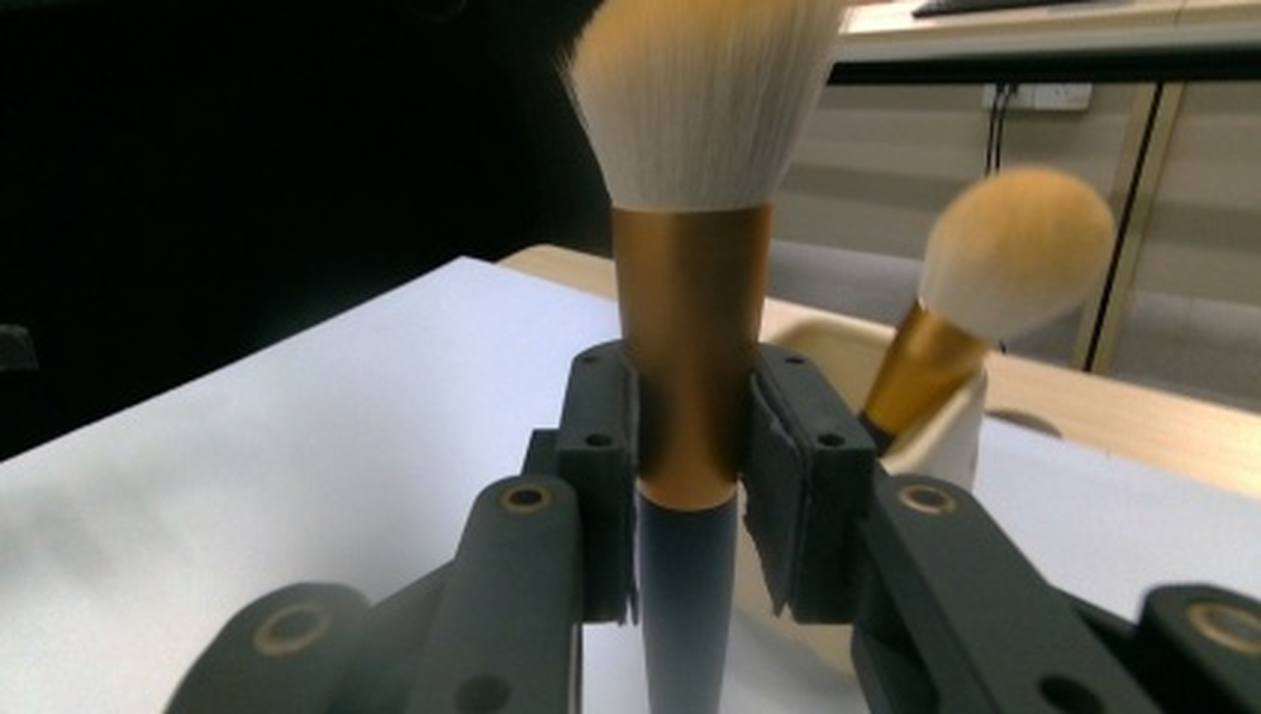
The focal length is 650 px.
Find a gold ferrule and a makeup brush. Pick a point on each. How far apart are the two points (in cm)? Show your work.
Gold ferrule: pixel (688, 257), depth ≈ 7.5 cm
Makeup brush: pixel (697, 72), depth ≈ 6.7 cm
Difference across the image ≈ 1.8 cm
Depth difference = 7.5 - 6.7 = 0.8 cm
Distance = √(difference across the image² + depth difference²) = √(1.8² + 0.8²) = 2.0 cm
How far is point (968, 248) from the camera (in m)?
0.197
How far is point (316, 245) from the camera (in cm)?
132.7
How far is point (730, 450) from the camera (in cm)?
8.9
